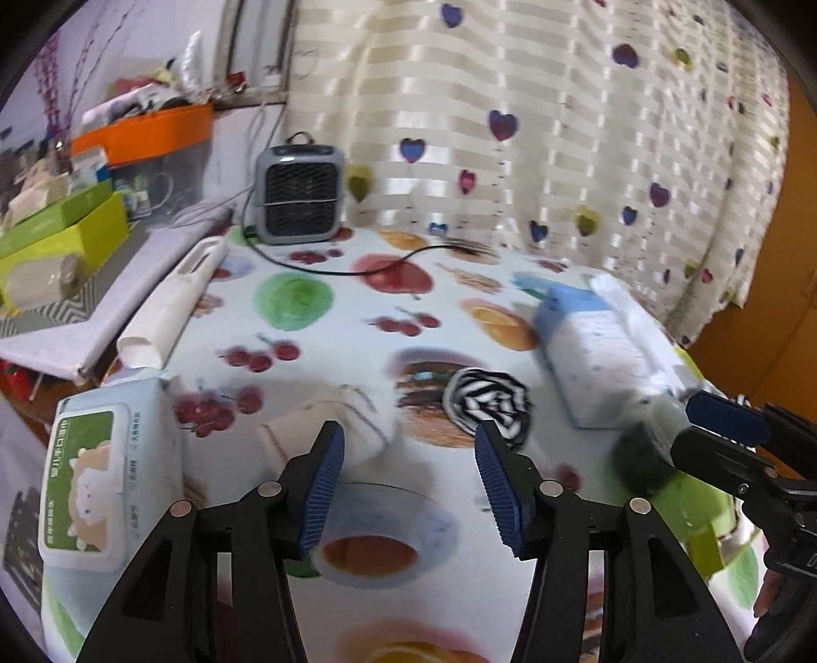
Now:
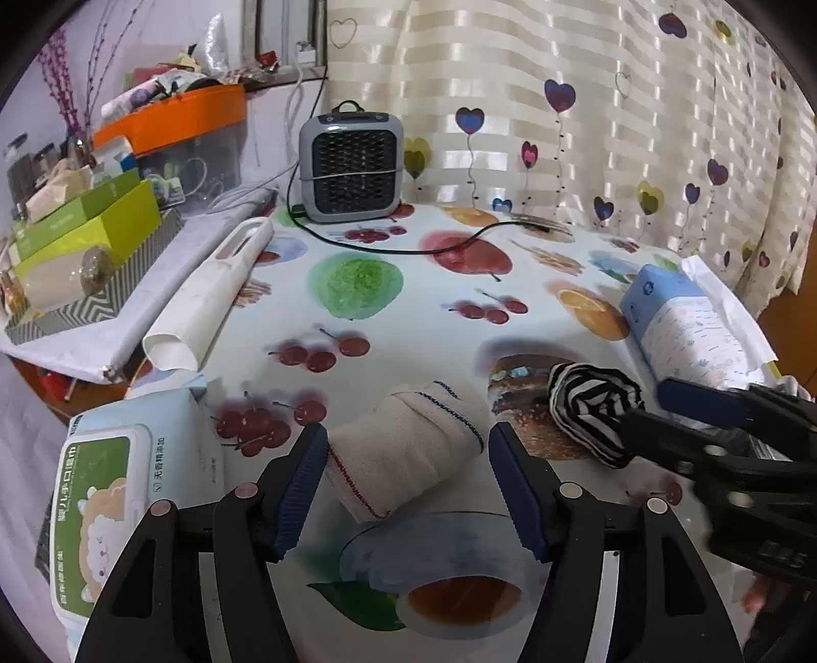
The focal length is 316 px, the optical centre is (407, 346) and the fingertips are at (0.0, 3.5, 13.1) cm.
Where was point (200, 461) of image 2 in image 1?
[165, 437]
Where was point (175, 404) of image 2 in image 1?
[147, 389]
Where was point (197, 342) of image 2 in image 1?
[162, 345]
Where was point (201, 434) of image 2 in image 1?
[165, 417]
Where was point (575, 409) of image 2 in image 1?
[464, 405]
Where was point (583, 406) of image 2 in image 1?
[472, 402]
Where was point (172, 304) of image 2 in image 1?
[141, 311]
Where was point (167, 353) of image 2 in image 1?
[136, 353]
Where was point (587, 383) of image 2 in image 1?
[477, 384]
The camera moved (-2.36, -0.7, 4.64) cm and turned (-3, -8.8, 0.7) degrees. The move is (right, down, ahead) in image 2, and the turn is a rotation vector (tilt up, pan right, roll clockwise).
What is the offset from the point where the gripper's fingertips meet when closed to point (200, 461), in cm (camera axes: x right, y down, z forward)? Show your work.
Match in image 1: (165, 437)
Lens distortion: too large to triangulate
Estimated depth: about 11.1 cm
Right of the camera: about -9.2 cm
Down from the camera: about 5.1 cm
From the fingertips = (right, down, depth) - fingertips = (-9.2, 5.1, 11.1) - (0.0, 3.5, 13.1) = (-9.2, 1.6, -2.0) cm
Between the fingers? no
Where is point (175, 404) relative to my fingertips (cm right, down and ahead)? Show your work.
Match in image 1: (147, 389)
Lens distortion: too large to triangulate
Estimated depth: about 11.2 cm
Right of the camera: about -10.5 cm
Down from the camera: about 2.6 cm
From the fingertips = (right, down, depth) - fingertips = (-10.5, 2.6, 11.2) - (0.0, 3.5, 13.1) = (-10.5, -0.9, -1.9) cm
Between the fingers? no
